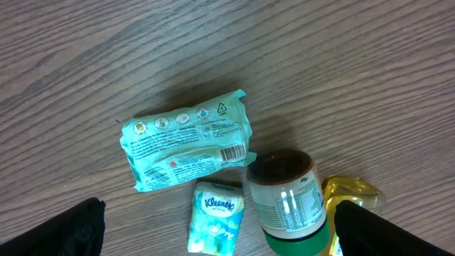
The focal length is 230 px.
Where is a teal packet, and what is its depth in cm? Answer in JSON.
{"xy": [185, 142], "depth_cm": 21.6}
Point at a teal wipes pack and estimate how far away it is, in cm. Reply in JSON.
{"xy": [218, 203], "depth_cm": 23.1}
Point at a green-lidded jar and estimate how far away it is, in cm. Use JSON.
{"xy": [281, 176], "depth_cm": 20.1}
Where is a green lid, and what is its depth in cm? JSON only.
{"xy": [296, 244], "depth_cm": 20.7}
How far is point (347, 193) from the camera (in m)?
0.243
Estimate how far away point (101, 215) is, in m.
0.094
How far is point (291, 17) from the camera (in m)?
0.219
